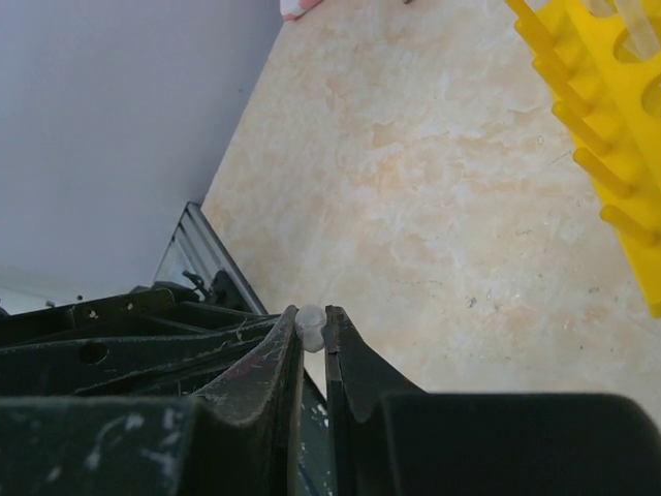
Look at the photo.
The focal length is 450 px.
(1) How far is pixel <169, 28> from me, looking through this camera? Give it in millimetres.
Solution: 637 millimetres
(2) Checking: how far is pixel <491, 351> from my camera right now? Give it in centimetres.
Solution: 31.8 centimetres
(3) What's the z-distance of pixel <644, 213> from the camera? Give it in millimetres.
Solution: 255 millimetres
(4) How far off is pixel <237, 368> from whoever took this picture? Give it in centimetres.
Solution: 9.0 centimetres
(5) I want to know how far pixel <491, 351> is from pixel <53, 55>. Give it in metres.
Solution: 0.641 metres
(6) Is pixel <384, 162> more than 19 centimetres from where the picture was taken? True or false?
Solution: true
